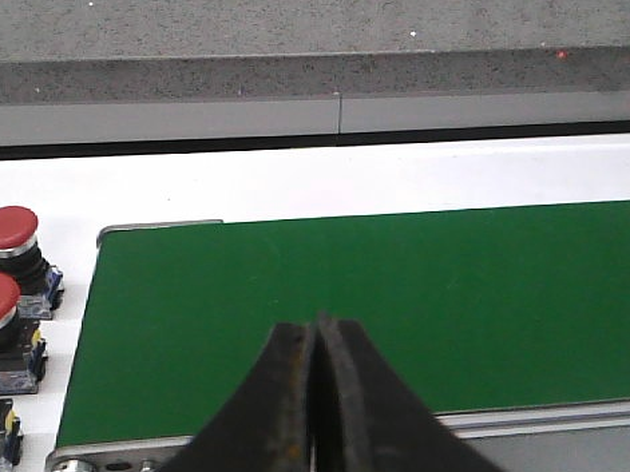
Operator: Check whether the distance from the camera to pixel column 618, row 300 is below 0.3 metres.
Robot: nope
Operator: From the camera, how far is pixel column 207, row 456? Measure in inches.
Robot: about 2.9 inches
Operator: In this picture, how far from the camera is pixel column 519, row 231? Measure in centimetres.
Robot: about 41.8 centimetres
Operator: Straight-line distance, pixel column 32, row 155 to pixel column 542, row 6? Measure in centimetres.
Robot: about 48.8 centimetres
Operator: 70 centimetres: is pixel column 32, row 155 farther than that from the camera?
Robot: nope
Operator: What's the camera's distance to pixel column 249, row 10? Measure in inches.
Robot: about 23.6 inches
